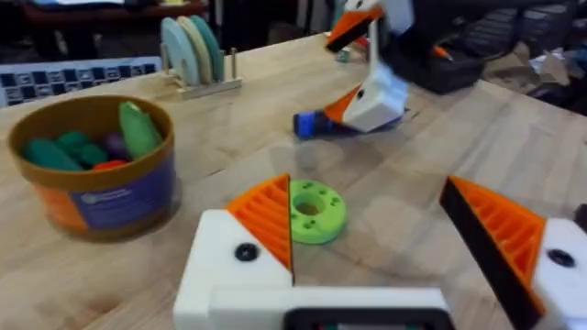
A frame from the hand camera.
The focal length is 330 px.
[request] What's the distance from my viewpoint to the disc rack at (192,55)?
[reply] 54.4 centimeters
[request] The blue screwdriver at (312,123) or the bucket at (101,198), farther from camera?
[reply] the blue screwdriver
[request] How distant is the blue screwdriver at (312,123) from the spot at pixel (218,38)?
[reply] 265.4 centimeters
[request] Tell me if the spot at pixel (382,47) is farther away than the spot at pixel (46,73). Answer yes or no.
[reply] no
[request] If you measured straight from the disc rack at (192,55) to the bucket at (101,198) with a ruler, what would you get?
[reply] 33.1 centimeters
